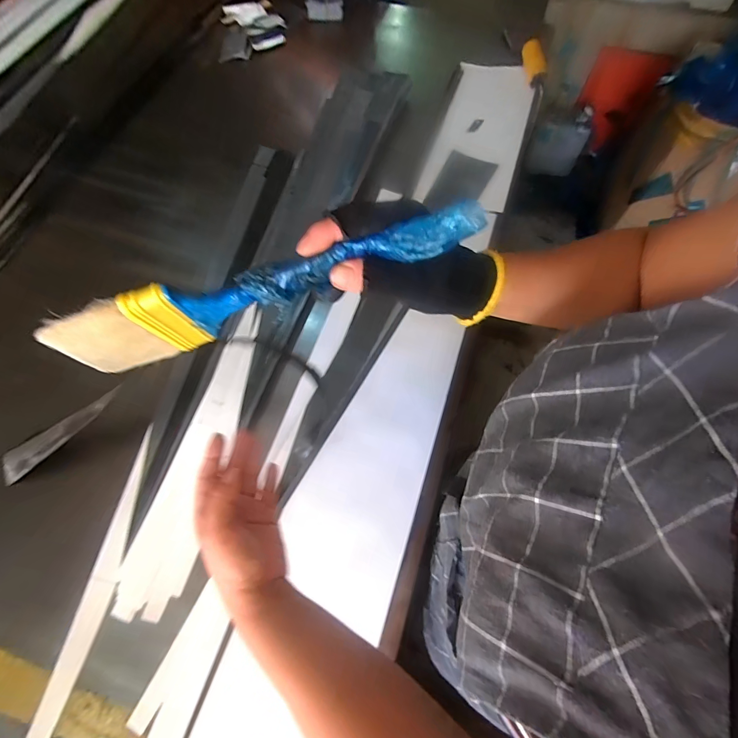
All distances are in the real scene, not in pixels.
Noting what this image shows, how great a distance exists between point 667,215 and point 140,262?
1448 mm

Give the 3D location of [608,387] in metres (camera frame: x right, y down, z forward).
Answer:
(0.140, 0.011, 0.223)

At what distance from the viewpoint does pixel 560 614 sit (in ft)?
0.587

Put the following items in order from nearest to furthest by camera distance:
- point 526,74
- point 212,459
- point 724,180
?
point 212,459 < point 526,74 < point 724,180

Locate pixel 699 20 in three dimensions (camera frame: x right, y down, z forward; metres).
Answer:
(0.918, -0.967, 1.056)

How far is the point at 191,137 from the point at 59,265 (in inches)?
13.64

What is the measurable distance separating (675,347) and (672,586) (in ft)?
0.372

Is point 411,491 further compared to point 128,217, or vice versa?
point 128,217

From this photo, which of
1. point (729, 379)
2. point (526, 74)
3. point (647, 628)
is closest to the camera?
point (647, 628)

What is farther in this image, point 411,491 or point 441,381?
point 441,381

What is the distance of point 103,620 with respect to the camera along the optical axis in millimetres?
447

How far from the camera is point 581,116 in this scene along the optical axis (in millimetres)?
1318

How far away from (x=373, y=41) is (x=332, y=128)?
359mm

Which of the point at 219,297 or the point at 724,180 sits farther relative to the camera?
the point at 724,180

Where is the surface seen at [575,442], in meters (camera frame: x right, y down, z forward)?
(0.118, 0.042, 0.217)

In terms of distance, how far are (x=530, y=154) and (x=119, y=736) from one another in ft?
6.086

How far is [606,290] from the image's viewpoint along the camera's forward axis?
31.4 cm

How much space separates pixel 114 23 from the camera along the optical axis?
2.744 ft

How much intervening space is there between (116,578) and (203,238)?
1.750ft

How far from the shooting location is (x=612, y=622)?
16.1 cm

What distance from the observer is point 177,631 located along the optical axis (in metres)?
0.445

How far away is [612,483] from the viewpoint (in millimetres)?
191

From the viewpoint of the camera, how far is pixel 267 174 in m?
0.711
